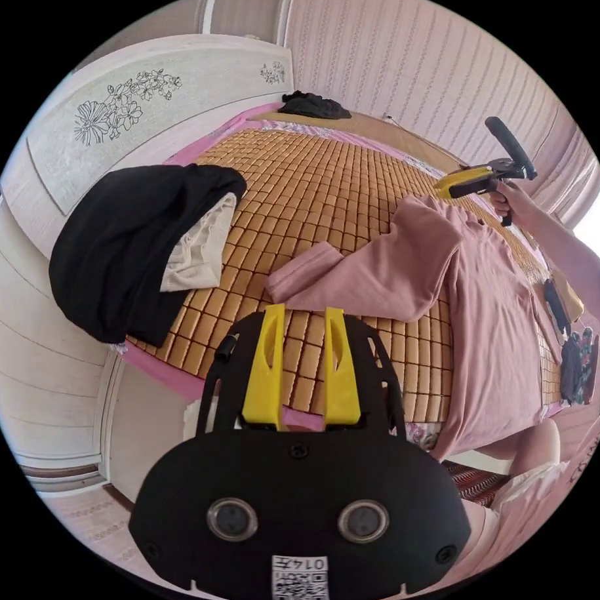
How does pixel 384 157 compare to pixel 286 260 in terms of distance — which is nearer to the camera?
pixel 286 260

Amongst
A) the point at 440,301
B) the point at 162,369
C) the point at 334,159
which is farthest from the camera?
the point at 334,159

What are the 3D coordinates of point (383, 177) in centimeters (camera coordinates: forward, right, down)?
(42.6, 23.3, -35.2)

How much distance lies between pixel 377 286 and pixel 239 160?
493 millimetres

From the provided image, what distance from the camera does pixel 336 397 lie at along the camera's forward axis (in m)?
0.066

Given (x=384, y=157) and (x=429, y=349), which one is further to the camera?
(x=384, y=157)

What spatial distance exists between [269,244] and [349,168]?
1.190 feet

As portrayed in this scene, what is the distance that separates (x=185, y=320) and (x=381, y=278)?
0.274 meters

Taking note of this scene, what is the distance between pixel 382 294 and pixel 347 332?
6.59 inches

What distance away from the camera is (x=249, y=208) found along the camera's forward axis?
30.9cm

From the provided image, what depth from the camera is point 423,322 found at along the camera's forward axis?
243 mm

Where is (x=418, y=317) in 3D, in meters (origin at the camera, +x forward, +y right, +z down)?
(0.235, 0.173, 0.025)

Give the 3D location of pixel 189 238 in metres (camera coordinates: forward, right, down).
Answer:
(0.217, -0.150, -0.083)

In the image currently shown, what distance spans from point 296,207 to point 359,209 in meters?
0.128

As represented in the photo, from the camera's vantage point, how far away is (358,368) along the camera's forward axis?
7.6 cm

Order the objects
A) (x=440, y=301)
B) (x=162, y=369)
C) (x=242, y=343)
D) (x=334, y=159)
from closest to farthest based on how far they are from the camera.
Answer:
1. (x=242, y=343)
2. (x=162, y=369)
3. (x=440, y=301)
4. (x=334, y=159)

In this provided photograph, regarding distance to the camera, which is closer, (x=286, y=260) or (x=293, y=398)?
(x=293, y=398)

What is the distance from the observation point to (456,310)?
246mm

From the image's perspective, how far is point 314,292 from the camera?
22.7 centimetres

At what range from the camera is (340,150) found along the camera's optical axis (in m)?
0.490

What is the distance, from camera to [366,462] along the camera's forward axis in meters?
0.039

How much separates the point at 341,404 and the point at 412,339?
0.221 metres

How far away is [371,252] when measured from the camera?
26.9 centimetres
